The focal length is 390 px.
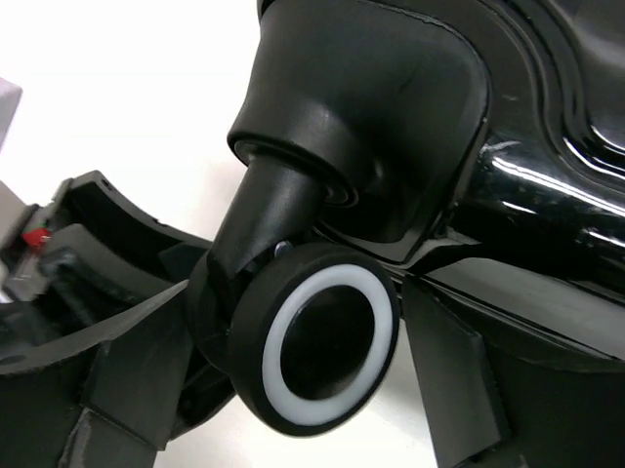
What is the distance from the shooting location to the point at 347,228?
14.2 centimetres

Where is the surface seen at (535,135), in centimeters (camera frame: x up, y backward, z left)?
(2.7, -10.2, -5.9)

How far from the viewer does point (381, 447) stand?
279 mm

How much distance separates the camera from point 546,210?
0.102m

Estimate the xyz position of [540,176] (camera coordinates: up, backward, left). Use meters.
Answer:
(0.016, -0.101, -0.060)

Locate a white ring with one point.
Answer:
(327,341)

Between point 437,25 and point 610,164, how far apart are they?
0.190 feet

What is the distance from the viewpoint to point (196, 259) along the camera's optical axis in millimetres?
210

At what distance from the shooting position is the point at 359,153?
11.2cm

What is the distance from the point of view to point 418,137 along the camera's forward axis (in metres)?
0.110

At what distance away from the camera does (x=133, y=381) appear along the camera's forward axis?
0.315ft

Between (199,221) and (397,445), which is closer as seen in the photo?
(397,445)

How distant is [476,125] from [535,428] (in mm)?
75

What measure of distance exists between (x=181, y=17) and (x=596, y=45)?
1.353 ft

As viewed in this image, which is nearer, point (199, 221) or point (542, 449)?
point (542, 449)

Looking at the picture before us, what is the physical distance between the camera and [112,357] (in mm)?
86

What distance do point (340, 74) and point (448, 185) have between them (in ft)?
0.145

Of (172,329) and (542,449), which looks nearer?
(542,449)
